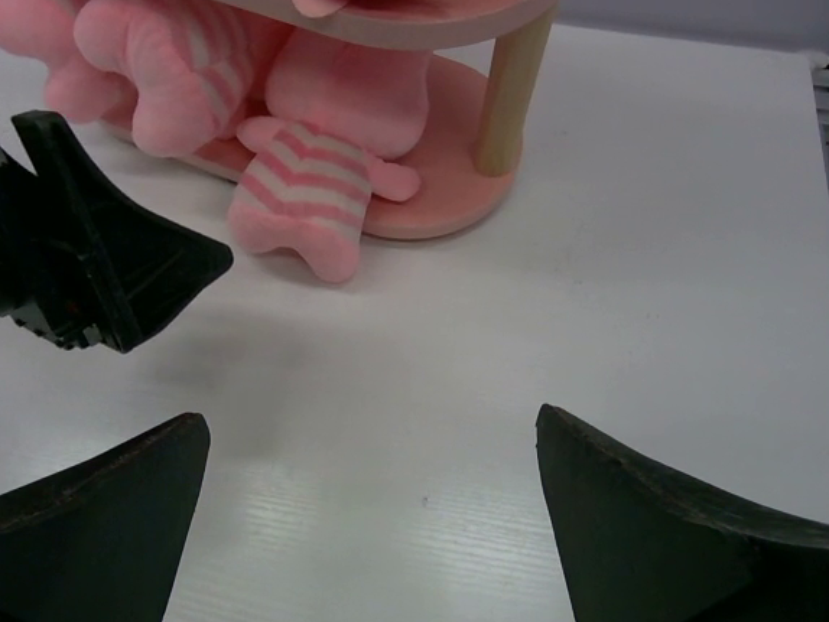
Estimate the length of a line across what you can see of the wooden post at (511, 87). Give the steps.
True size ~ 2.9 cm
Edge pixels: (488, 82), (532, 92)
Apparent size = sqrt((532 - 488)**2 + (92 - 82)**2) = 45 px
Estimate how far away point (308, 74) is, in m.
0.37
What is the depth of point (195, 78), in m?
0.35
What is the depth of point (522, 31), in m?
0.32
